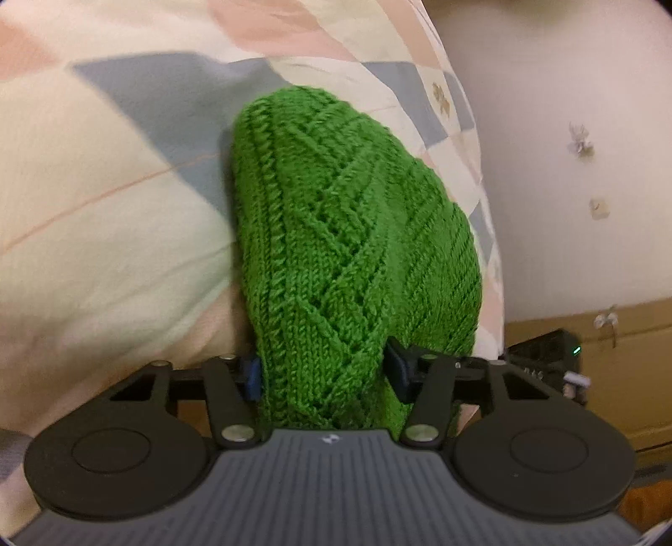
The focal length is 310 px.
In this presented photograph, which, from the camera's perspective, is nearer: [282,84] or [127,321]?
[127,321]

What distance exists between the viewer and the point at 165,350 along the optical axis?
104 millimetres

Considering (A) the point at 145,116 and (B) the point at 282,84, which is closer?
(A) the point at 145,116

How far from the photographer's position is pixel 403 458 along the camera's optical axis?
0.053 metres

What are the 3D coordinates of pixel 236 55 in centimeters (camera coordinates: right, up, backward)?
(-5.8, 12.7, -14.7)

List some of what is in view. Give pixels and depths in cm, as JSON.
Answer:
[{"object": "pastel patchwork bedcover", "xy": [105, 202], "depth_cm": 8.5}]

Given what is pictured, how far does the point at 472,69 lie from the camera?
1.368m

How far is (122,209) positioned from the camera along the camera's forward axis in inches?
3.58

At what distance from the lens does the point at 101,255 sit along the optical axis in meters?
0.084

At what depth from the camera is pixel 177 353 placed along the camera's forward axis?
0.357 ft

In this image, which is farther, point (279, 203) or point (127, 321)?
point (279, 203)

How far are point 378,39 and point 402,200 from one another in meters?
0.242

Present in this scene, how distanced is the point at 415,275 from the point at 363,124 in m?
0.088

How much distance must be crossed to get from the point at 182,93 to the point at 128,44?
0.129 feet

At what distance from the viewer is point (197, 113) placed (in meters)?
0.122

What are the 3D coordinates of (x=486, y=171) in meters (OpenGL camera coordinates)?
(0.779, 0.503, -1.410)

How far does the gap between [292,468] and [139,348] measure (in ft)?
0.253

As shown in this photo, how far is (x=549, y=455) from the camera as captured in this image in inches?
1.77
